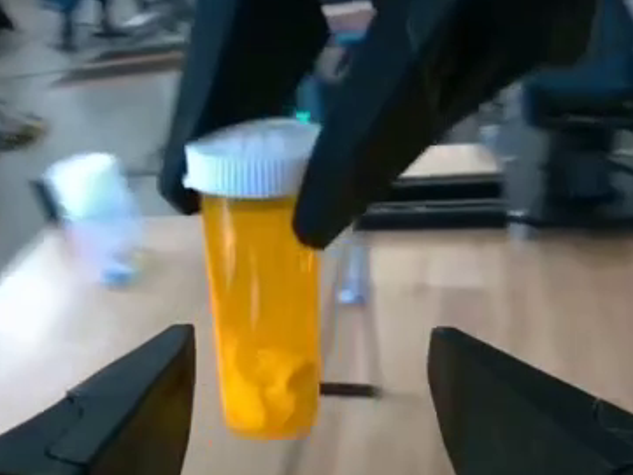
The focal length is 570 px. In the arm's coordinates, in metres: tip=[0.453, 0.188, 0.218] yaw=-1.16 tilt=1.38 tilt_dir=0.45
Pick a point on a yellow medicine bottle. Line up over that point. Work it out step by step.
Yellow medicine bottle: pixel (246, 162)
Spot straight below the gripper: below the picture
Error right in the picture ~ -0.008 m
Error up in the picture ~ 0.014 m
Picture right, in the arm's axes = (cos(yaw), sin(yaw)) = (cos(-1.16), sin(-1.16)) = (0.399, -0.917)
Picture up, in the arm's axes = (-sin(yaw), cos(yaw)) = (0.917, 0.399)
Move = error right * picture right + error up * picture up = -0.008 * (0.399, -0.917) + 0.014 * (0.917, 0.399) = (0.010, 0.013) m
New position = tip + move = (0.453, 0.188) + (0.010, 0.013) = (0.463, 0.201) m
Length of the move = sqrt(0.010**2 + 0.013**2) = 0.016 m
Lined up already (within 0.02 m)? 0.016 < 0.02, so yes
